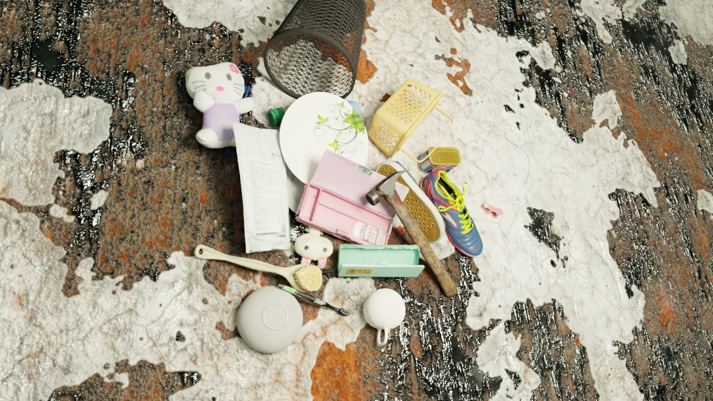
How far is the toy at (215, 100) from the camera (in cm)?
112.6
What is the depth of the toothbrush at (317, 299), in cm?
108.4
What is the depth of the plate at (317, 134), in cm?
119.4
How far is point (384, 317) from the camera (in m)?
1.085
